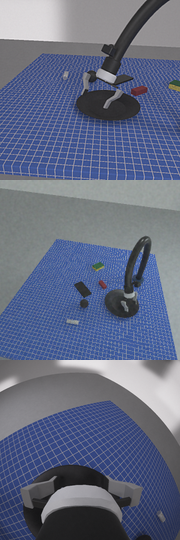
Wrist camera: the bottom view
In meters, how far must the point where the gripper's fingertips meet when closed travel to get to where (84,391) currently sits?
2.399

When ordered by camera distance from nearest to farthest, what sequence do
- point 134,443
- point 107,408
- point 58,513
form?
point 58,513, point 134,443, point 107,408

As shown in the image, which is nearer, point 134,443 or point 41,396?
point 134,443

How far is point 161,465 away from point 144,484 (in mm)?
182

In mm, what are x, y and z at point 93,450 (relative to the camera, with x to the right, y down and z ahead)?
(11, 0, 249)

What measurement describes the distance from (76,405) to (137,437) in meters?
1.518

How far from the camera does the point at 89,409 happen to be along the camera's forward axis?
0.339 metres

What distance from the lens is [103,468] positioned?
9.05 inches

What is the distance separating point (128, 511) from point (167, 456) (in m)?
2.438

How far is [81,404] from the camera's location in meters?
1.558

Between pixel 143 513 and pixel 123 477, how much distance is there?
155mm

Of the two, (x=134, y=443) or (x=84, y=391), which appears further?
(x=84, y=391)

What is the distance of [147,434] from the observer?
1706mm

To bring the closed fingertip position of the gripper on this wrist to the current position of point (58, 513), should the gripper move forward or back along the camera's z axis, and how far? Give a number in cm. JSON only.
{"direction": "back", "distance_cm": 11.4}

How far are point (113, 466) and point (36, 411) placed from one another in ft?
5.287

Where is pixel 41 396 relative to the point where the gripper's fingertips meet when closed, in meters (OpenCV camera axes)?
(-1.054, -1.287, 1.316)

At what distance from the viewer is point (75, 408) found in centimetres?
32.2

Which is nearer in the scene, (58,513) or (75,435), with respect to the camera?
(58,513)

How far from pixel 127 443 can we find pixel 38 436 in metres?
0.307

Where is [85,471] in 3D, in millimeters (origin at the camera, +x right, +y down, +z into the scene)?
(-9, 50, 196)

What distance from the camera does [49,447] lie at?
0.217m

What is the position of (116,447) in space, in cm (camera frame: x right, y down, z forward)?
(8.7, -0.9, 27.6)

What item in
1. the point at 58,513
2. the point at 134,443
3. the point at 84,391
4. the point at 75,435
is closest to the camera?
the point at 58,513

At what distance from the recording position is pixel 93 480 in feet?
0.637

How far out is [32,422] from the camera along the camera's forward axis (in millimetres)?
1091

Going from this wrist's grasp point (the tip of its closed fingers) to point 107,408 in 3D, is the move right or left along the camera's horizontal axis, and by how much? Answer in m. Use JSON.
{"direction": "right", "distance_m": 0.107}

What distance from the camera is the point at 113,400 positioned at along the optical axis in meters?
2.036
